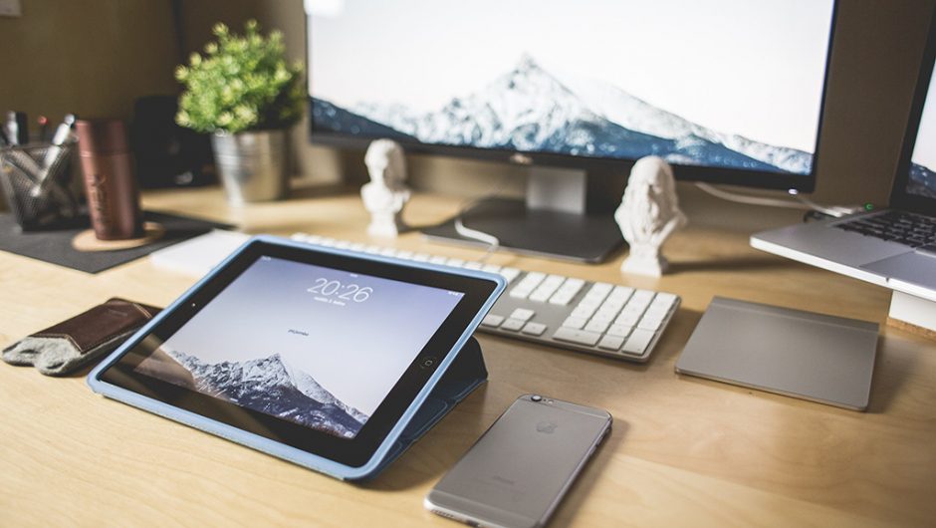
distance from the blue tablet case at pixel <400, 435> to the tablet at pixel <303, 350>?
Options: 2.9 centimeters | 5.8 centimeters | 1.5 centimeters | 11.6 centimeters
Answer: 11.6 centimeters
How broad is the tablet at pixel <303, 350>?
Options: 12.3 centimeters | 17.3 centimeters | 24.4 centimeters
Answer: 17.3 centimeters
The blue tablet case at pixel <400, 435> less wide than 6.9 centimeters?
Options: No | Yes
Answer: No
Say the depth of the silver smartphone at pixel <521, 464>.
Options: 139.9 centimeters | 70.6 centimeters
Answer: 70.6 centimeters
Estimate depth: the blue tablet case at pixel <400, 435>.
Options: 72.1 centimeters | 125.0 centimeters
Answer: 72.1 centimeters
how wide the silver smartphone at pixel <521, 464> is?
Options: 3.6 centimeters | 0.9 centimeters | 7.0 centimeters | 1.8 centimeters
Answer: 7.0 centimeters
